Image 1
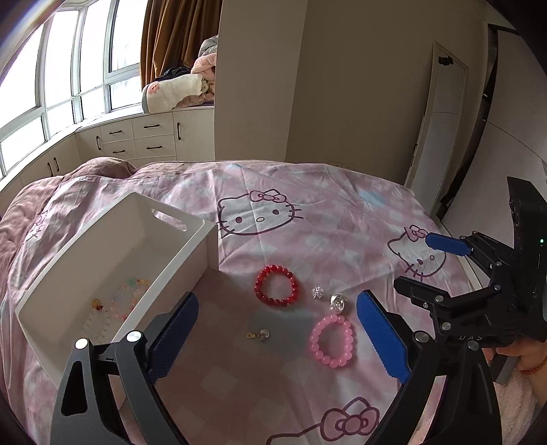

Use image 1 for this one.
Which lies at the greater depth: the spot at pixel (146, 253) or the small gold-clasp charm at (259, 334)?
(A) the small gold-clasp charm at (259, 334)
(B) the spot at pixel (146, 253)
B
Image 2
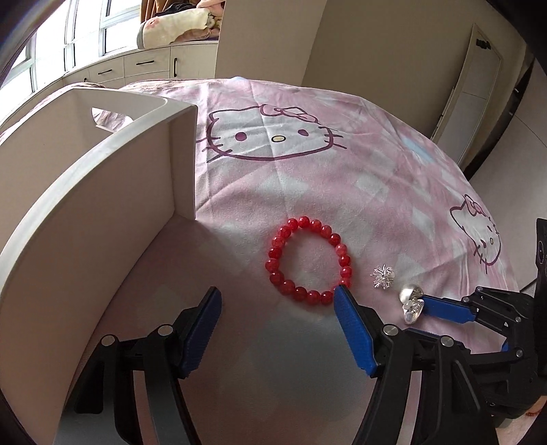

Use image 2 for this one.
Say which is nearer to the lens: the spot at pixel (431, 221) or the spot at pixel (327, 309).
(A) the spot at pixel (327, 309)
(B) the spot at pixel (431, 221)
A
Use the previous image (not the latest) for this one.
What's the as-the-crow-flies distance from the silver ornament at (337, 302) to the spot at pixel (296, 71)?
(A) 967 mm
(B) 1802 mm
A
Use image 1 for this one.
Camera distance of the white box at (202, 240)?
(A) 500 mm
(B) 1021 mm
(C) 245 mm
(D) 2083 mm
C
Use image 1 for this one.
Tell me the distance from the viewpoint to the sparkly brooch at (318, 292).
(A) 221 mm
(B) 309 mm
B
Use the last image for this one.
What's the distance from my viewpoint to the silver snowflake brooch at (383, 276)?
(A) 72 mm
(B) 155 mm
B
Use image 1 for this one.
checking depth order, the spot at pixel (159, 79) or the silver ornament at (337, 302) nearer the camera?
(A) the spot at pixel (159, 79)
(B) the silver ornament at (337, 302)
B
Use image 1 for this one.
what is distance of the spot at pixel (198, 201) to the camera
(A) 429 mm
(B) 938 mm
A
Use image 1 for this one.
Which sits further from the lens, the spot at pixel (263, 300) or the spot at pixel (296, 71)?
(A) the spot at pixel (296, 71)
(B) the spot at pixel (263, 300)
A
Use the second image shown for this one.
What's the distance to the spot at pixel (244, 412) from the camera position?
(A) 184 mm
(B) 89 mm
B
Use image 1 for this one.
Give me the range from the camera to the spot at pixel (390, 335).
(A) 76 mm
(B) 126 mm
A
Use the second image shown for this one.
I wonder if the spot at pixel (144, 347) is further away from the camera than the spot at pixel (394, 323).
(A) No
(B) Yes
A
